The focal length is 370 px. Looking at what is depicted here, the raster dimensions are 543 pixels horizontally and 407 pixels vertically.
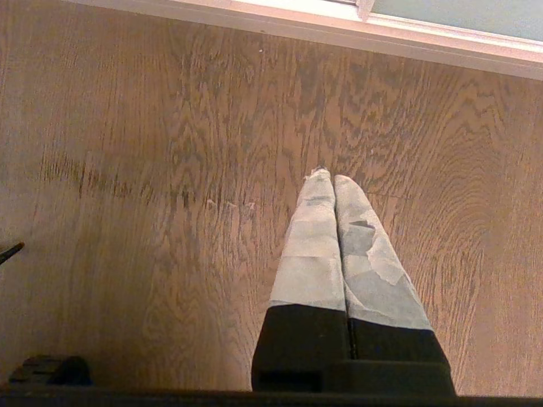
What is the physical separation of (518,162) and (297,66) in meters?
0.376

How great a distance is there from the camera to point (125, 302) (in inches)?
22.85

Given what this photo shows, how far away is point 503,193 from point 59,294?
0.708 meters

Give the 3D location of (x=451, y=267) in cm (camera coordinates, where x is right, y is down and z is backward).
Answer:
(28.5, 10.1, -55.8)

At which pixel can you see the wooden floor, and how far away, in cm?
(160, 141), 57.0 cm

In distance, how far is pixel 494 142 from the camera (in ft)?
1.797

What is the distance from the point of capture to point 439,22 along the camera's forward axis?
44.9 centimetres

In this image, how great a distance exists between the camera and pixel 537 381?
560 millimetres

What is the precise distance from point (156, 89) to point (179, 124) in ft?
0.206

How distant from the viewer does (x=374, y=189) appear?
0.557 m

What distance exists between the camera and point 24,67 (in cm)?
57.5

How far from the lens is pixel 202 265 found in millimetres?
573

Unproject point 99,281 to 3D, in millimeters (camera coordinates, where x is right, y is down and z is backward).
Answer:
(-263, 120, -581)

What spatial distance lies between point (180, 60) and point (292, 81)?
0.565ft

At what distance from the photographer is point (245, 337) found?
57.3 cm
